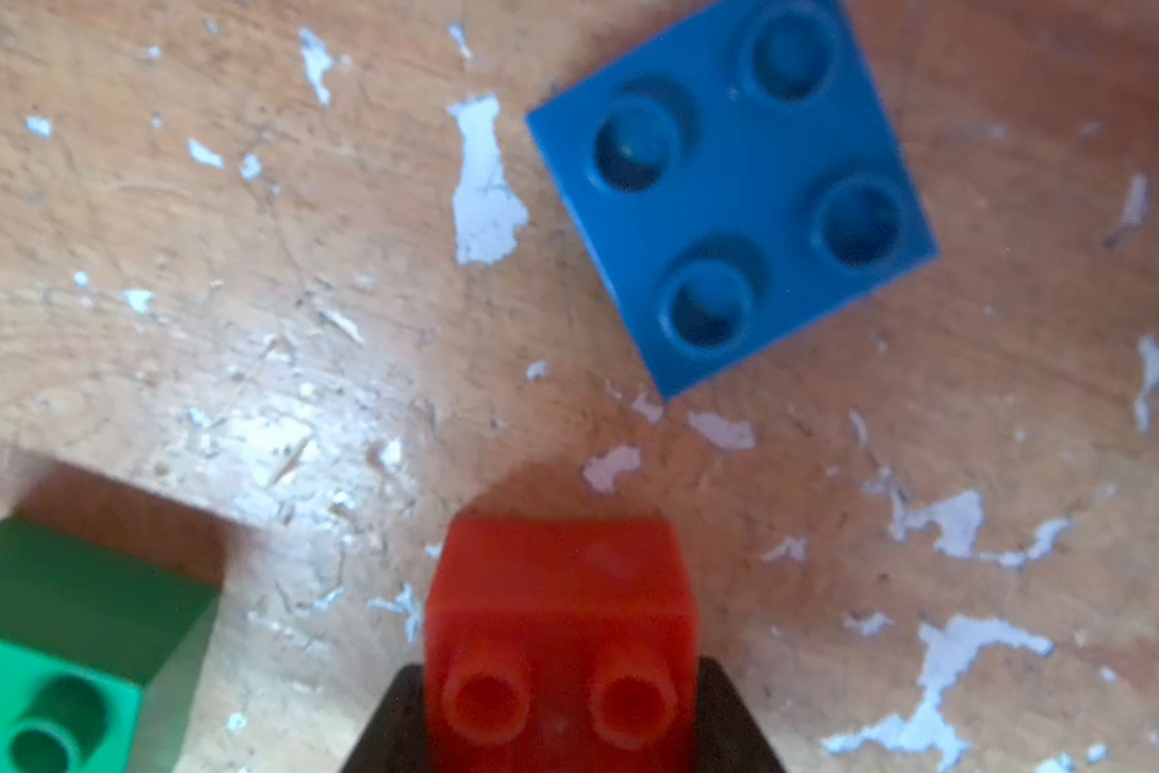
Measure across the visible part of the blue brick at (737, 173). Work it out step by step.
Actual size ≈ 3.2 cm
Edges: (589, 252), (879, 98)
Apparent size = √((879 − 589)² + (252 − 98)²) = 328 px
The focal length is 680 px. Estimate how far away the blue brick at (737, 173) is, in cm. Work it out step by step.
Depth = focal length × actual size / apparent size = 680 × 3.2 / 328 = 6.6 cm
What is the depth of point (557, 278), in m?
0.089
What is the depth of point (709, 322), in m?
0.070
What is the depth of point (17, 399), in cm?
9.3
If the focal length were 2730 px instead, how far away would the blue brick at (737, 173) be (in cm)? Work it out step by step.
Depth = focal length × actual size / apparent size = 2730 × 3.2 / 328 = 26.6 cm
